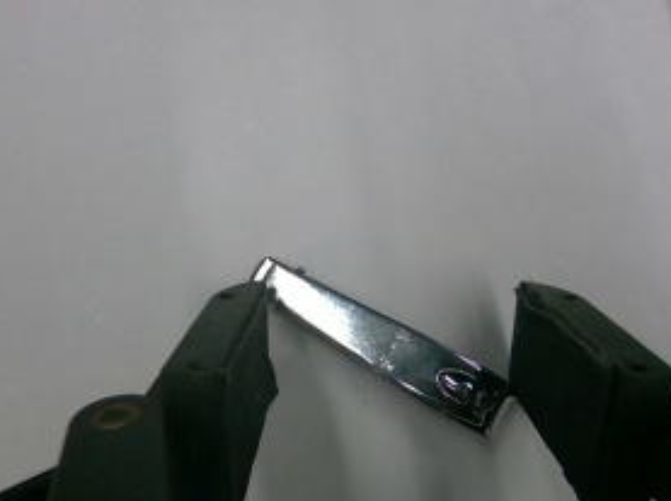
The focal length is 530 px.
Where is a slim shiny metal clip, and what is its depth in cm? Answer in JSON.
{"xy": [442, 376], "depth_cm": 10.0}
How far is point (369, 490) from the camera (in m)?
0.107
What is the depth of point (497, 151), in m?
0.118
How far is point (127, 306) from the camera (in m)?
0.112
